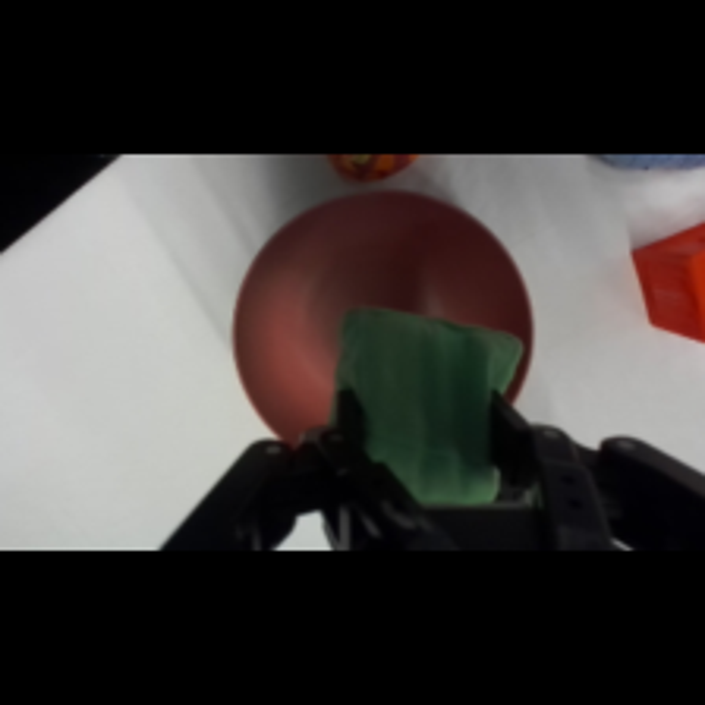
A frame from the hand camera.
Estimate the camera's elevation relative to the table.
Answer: 27.9 cm
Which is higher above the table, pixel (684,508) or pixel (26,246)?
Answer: pixel (684,508)
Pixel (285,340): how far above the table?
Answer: 1.8 cm
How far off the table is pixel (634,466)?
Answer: 18.2 cm
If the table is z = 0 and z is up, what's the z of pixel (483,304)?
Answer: 2.5 cm
